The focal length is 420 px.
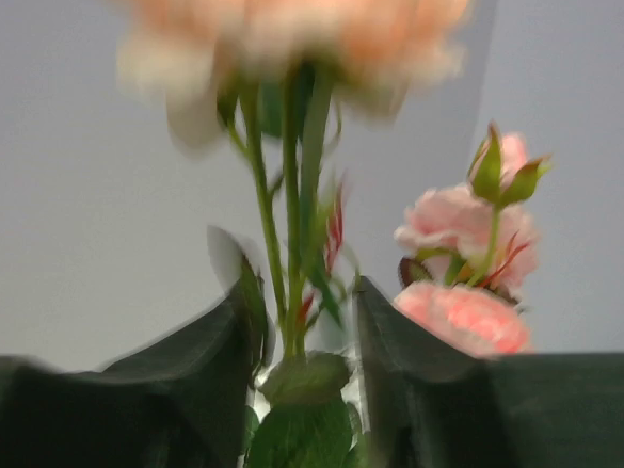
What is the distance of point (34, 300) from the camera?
460 mm

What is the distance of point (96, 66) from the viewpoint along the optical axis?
1.198ft

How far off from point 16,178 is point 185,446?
418 mm

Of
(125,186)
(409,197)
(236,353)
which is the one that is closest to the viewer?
(236,353)

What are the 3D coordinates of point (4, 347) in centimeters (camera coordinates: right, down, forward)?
(-34.8, 12.8, 48.0)

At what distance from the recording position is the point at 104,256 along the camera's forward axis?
0.459 m

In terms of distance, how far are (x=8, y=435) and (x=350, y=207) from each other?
1.646ft

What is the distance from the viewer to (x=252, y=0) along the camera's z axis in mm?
88

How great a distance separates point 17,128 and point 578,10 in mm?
514

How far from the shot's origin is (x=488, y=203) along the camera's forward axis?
19.1 cm

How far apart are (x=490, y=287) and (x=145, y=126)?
0.339 m

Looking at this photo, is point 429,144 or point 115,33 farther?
point 429,144

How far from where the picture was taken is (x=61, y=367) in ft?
1.707

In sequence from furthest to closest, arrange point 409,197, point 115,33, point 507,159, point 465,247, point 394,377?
point 409,197
point 115,33
point 465,247
point 507,159
point 394,377

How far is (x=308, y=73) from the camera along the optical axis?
102 millimetres

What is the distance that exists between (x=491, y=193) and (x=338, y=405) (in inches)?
4.56

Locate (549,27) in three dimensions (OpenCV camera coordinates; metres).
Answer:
(0.235, -0.204, 0.401)

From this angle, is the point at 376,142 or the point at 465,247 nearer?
the point at 465,247

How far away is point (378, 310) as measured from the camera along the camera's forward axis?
10.7 centimetres

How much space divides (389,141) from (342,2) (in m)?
0.420

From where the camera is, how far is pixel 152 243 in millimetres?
469

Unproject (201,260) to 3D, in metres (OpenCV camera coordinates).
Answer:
(-0.132, 0.032, 0.502)

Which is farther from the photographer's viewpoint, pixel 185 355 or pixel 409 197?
pixel 409 197
